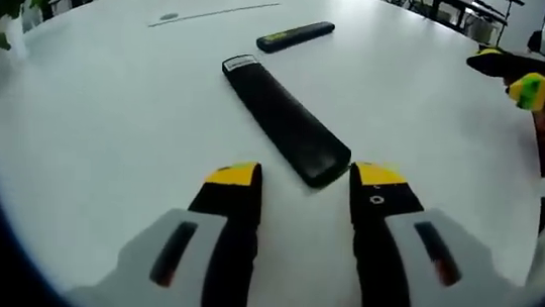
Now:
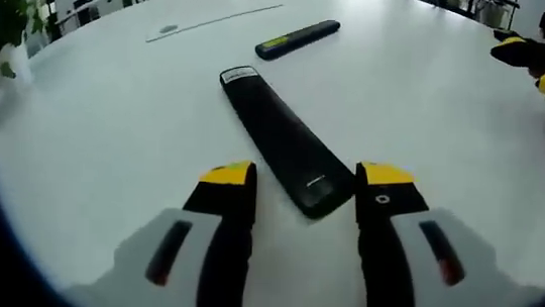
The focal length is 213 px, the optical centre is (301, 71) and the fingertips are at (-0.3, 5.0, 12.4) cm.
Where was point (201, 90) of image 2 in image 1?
[202, 79]
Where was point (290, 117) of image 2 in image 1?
[293, 102]
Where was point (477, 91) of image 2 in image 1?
[462, 101]
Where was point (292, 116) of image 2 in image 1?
[294, 101]
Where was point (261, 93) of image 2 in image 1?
[264, 79]
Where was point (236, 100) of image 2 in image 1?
[239, 86]
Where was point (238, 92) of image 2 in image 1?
[241, 79]
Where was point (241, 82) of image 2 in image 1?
[244, 69]
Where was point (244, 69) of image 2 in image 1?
[248, 57]
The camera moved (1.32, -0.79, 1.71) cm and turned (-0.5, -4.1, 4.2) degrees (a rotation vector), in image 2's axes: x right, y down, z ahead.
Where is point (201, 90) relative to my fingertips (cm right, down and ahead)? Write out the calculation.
Same point in image 1: (202, 79)
Lens distortion: too large to triangulate
Depth ~ 19.1 cm
Right of the camera ~ -9.9 cm
Down from the camera ~ 1.9 cm
From the fingertips = (right, down, depth) - fingertips = (-9.9, 1.9, 19.1) - (-0.3, 5.0, 12.4) = (-9.6, -3.1, 6.7) cm
Would the fingertips close on that exact spot? no
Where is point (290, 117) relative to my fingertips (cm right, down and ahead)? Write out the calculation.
Same point in image 1: (293, 102)
Lens distortion: small
With the camera's turn undone = (293, 102) rotated by (0.5, 4.1, -4.2) degrees = (310, 100)
Disparity in x = 310 - 290 = 20 px
Pixels from centre = 310 - 301 = 9 px
Depth = (focal length * move right - pixels from centre * move ahead) / disparity = (213 * 1.32 - 9 * 1.71) / 20 = (281.16 - 15.39) / 20 = 265.77 / 20 = 13.3 cm
Right of the camera = (x - centre x) * depth / focal length = (290 - 301) * 13.3 / 213 = -0.7 cm
Down from the camera = (y - centre y) * depth / focal length = (117 - 71) * 13.3 / 213 = 2.9 cm
From the fingertips = (right, down, depth) - fingertips = (-0.7, 2.9, 13.3) - (-0.3, 5.0, 12.4) = (-0.4, -2.1, 0.9) cm
Would the fingertips close on that exact spot? no
